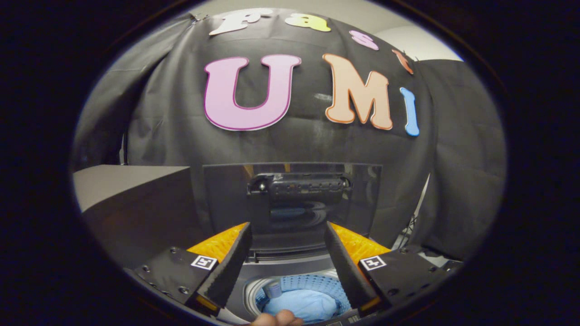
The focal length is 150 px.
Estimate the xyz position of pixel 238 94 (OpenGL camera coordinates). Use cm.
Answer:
(-16.8, 26.1, -37.8)

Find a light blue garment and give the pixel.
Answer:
(306, 305)

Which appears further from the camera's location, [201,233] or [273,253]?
[273,253]

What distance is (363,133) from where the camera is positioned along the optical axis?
1.544 ft

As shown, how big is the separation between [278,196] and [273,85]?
1.220 feet

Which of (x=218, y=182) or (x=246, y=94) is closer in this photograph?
(x=218, y=182)

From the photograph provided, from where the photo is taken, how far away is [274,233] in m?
0.277

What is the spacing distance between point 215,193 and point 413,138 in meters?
0.844

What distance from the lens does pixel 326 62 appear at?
1.253 ft

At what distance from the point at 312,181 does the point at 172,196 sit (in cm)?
22.9

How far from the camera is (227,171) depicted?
235 millimetres

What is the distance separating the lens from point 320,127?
0.436 meters

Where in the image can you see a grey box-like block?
(131, 203)

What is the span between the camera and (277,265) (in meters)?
0.232

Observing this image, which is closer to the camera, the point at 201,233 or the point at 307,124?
the point at 201,233

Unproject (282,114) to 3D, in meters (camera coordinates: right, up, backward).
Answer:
(-0.030, 0.185, -0.409)

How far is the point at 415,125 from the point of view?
540 millimetres

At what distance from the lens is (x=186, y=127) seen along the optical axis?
0.371 m

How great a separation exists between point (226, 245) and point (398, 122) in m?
0.732
